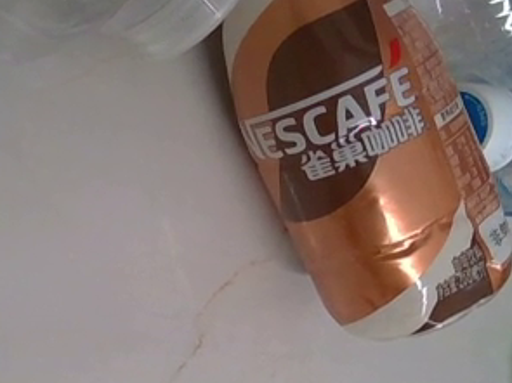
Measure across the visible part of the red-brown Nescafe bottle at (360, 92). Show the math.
True size ≈ 5.5 cm
Edges: (246, 143), (441, 56)
Apparent size = sqrt((441 - 246)^2 + (143 - 56)^2) = 214 px
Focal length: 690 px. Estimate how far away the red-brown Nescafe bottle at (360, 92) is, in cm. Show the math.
Depth = focal length * true size / apparent size = 690 * 5.5 / 214 = 17.7 cm
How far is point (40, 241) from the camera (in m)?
0.170
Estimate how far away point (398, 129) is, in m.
0.172
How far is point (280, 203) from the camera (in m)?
0.198
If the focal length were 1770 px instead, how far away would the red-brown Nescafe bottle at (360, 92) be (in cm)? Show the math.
Depth = focal length * true size / apparent size = 1770 * 5.5 / 214 = 45.5 cm
